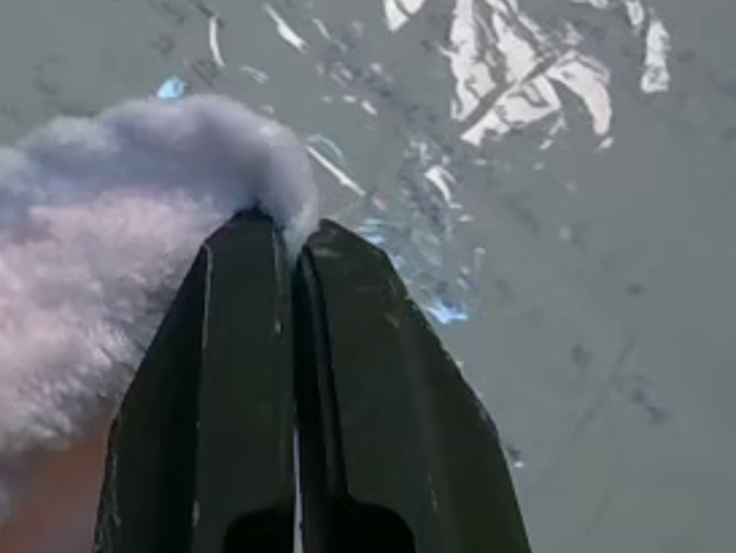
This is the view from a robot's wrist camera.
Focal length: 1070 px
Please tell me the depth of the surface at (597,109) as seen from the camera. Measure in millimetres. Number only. 1253
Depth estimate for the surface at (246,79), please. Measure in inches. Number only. 48.0
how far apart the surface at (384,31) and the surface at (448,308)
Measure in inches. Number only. 12.9
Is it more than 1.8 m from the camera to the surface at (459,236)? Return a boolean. false
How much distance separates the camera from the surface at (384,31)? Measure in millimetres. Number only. 1247
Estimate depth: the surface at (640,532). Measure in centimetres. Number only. 117.7
